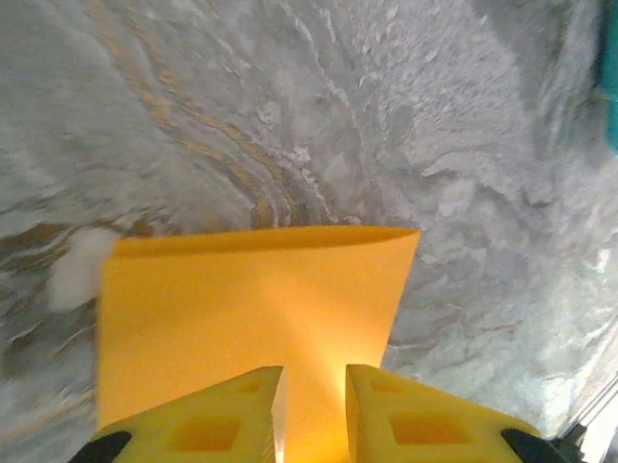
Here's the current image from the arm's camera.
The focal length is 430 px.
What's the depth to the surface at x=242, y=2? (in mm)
That's 93 mm.

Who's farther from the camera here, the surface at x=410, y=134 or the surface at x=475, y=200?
The surface at x=475, y=200 is more distant.

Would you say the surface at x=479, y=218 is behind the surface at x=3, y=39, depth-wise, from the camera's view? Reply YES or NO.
YES

